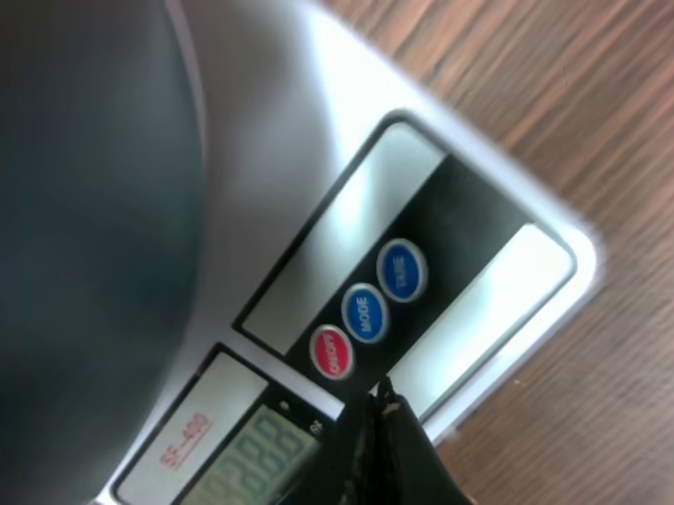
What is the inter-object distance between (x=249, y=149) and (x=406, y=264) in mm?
45

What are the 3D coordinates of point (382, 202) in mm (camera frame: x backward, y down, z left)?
(-104, -11, -11)

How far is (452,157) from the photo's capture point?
0.10 metres

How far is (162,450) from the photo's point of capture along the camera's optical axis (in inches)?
5.44

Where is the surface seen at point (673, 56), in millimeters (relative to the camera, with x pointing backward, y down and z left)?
(-97, -46, -78)

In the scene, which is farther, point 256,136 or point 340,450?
point 256,136

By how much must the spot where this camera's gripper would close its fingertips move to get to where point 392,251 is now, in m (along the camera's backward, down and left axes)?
(-0.012, -0.034, -0.004)

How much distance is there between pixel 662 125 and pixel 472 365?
7.4cm

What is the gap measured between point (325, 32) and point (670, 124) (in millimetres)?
84

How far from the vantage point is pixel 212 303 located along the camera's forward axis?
0.396 feet

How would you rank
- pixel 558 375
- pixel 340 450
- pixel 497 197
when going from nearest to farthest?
pixel 340 450 → pixel 497 197 → pixel 558 375

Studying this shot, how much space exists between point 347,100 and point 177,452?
11.0cm

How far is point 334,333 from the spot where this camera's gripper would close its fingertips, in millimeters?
27

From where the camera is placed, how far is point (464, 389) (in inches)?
4.53

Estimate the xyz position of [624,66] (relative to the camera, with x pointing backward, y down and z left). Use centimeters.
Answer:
(-10.1, -4.4, -6.8)

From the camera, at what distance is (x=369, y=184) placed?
0.10 meters

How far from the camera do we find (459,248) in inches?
4.07

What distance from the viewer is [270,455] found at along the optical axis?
0.13 meters

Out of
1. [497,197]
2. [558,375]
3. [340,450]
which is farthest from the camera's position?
[558,375]

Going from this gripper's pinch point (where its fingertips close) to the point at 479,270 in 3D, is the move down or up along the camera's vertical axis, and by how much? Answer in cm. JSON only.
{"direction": "up", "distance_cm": 3.0}

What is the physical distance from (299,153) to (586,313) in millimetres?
85

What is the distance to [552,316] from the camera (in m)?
0.10

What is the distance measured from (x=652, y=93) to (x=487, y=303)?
2.50 inches

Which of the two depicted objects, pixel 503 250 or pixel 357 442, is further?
pixel 503 250

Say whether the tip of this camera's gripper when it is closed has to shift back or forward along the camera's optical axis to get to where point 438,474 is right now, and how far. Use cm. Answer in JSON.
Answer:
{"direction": "back", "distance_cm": 3.5}

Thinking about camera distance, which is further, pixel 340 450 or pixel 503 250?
pixel 503 250

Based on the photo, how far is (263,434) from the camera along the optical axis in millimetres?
130
